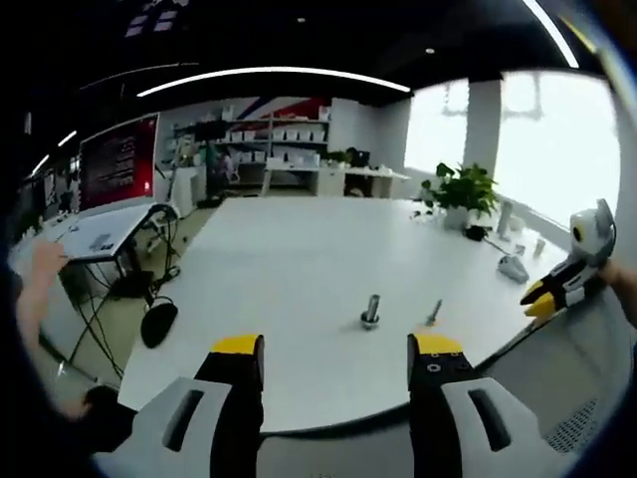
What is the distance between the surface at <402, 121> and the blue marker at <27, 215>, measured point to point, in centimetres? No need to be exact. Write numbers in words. no blue marker visible
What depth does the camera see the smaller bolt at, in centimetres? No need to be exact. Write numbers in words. thirty-seven centimetres
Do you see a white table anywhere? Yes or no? yes
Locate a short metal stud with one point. <370, 311>
